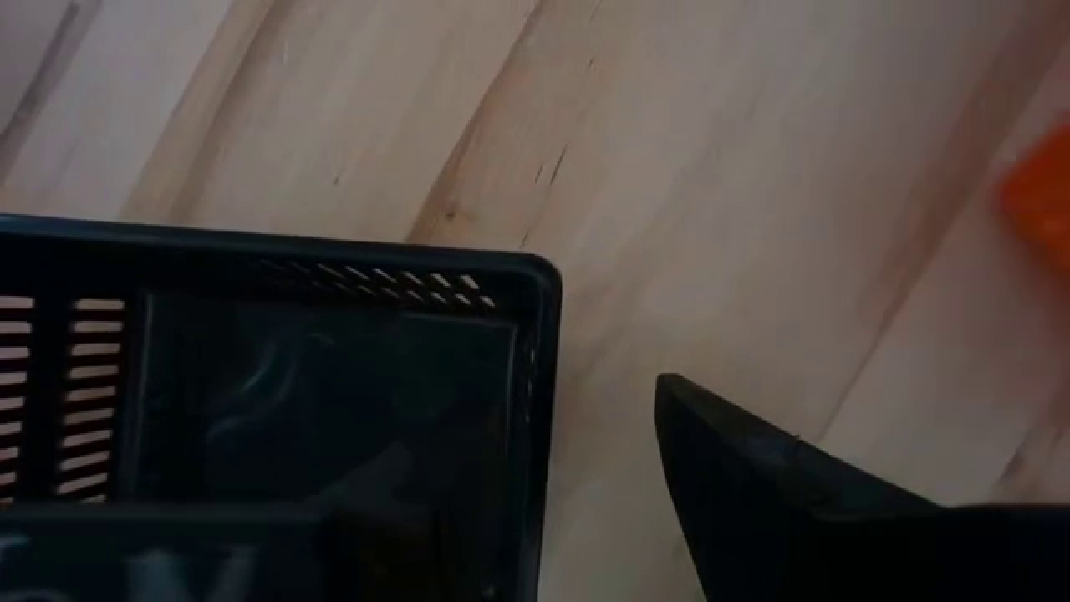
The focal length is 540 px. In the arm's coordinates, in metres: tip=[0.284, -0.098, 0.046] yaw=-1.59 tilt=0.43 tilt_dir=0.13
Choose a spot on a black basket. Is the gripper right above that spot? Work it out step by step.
Black basket: at (243, 368)
Where the gripper would land: (585, 383)
Offset right in the picture ≈ -0.109 m
Offset up in the picture ≈ 0.004 m
Picture right, in the arm's axes = (cos(yaw), sin(yaw)) = (cos(-1.59), sin(-1.59)) = (-0.019, -1.000)
Picture up, in the arm's axes = (-sin(yaw), cos(yaw)) = (1.000, -0.019)
Move = offset right · picture right + offset up · picture up = -0.109 · (-0.019, -1.000) + 0.004 · (1.000, -0.019) = (0.006, 0.109) m
Target = tip + move = (0.284, -0.098) + (0.006, 0.109) = (0.290, 0.011) m
Distance to move = √(0.006² + 0.109²) = 0.109 m
Lined up (within 0.02 m)? 0.109 ≥ 0.02, so no
